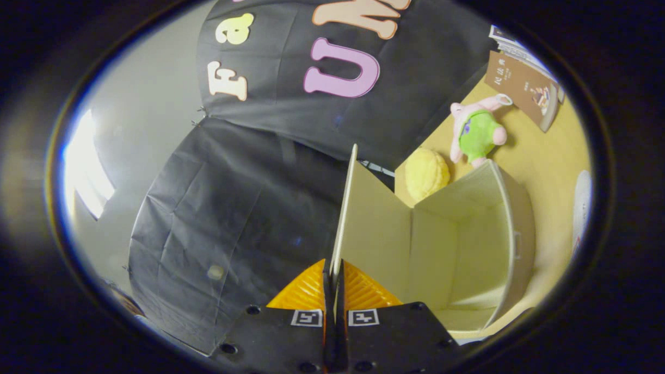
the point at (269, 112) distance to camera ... 889mm
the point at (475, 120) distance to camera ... 278mm
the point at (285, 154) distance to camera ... 931mm
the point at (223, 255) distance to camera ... 632mm
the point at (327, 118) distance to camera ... 838mm
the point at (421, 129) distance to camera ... 723mm
